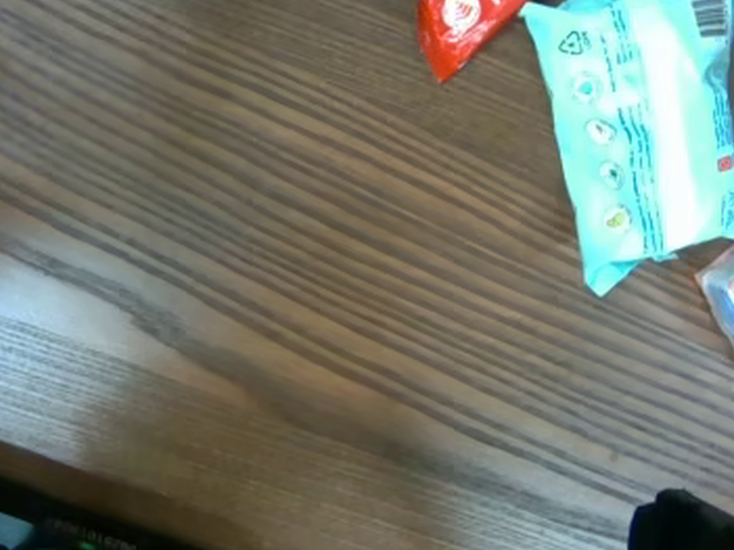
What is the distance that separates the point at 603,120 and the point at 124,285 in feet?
0.707

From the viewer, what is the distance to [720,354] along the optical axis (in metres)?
0.331

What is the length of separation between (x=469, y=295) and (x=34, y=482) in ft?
0.768

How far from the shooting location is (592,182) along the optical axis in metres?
0.283

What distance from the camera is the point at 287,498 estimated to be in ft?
1.110

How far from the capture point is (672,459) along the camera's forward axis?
344 millimetres

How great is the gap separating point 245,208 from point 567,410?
182 millimetres

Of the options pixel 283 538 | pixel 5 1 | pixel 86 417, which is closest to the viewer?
pixel 5 1

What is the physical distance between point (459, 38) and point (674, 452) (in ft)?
0.740

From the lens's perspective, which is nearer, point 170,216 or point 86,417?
point 170,216

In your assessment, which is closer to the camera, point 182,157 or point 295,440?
point 182,157

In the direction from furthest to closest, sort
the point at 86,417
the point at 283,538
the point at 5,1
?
the point at 283,538
the point at 86,417
the point at 5,1

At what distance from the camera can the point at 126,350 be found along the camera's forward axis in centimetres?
31.3

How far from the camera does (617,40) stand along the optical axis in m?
0.257

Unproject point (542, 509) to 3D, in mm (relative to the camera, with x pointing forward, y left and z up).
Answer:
(347, -88, -118)

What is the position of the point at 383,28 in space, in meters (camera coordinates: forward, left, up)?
(0.283, -0.006, 0.102)

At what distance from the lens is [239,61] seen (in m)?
0.283

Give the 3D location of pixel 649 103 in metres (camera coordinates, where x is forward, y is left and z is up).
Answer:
(0.257, -0.104, 0.063)

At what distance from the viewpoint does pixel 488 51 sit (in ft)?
0.946

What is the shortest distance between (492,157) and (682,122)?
7.5 centimetres

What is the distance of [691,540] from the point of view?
0.287 ft

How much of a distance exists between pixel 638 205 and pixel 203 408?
0.213m

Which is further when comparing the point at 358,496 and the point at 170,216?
the point at 358,496
